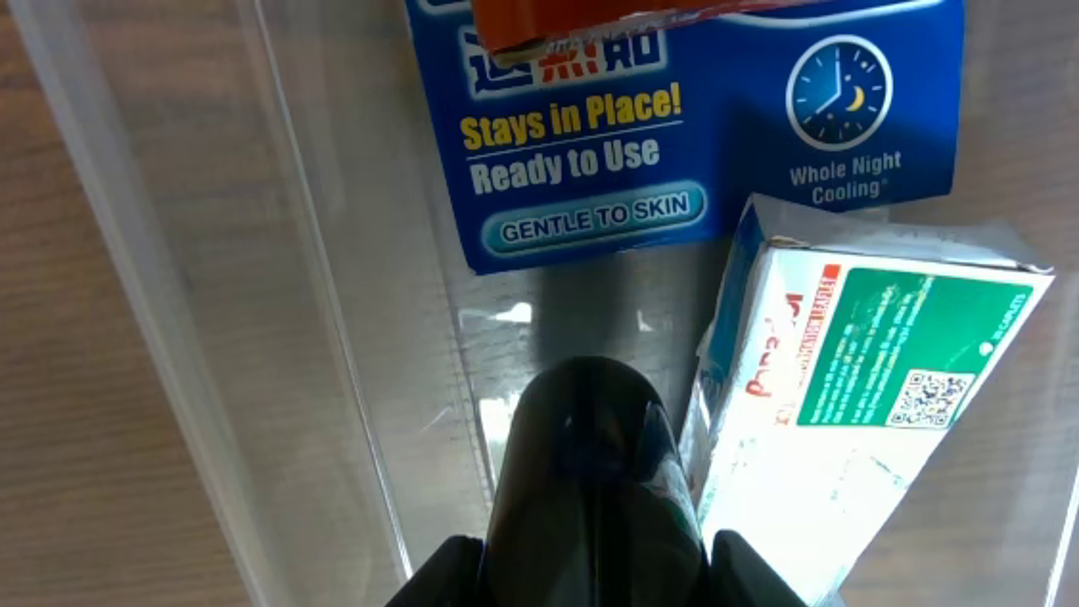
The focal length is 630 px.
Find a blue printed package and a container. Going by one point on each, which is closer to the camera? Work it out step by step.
Blue printed package: at (614, 142), depth ≈ 11.5 cm
Container: at (349, 357), depth ≈ 16.7 cm
Compare the depths: 11.5 < 16.7
Closer: blue printed package
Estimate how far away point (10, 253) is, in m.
0.154
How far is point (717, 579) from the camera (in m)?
0.080
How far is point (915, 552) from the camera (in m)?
0.200
